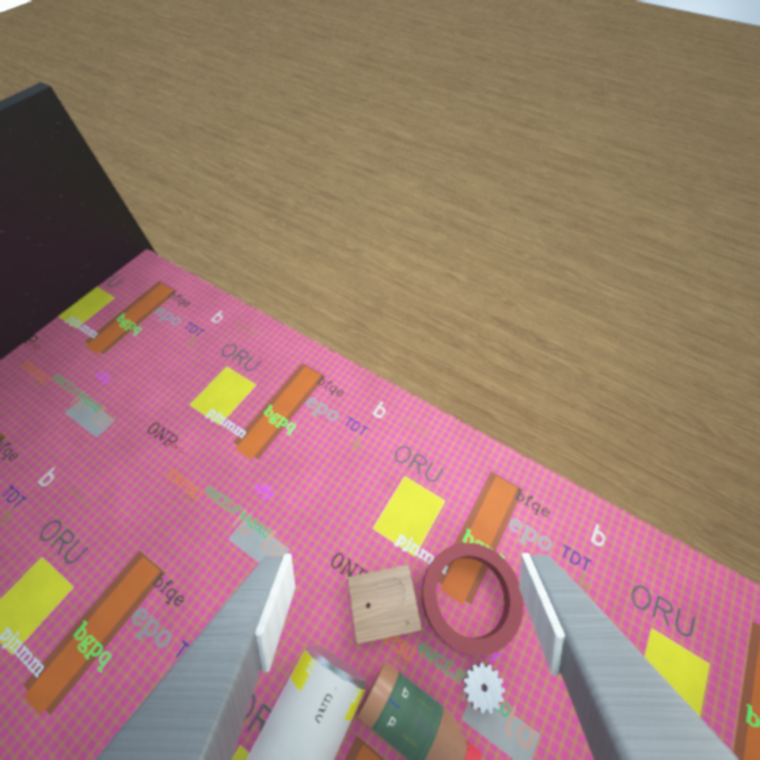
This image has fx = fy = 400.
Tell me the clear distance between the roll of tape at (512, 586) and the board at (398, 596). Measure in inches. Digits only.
0.3
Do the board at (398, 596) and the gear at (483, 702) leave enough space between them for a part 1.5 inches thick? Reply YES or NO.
YES
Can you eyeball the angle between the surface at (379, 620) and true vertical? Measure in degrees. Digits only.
90
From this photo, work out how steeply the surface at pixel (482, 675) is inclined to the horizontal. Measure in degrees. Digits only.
2
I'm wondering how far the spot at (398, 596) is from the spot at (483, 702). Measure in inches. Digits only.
4.7
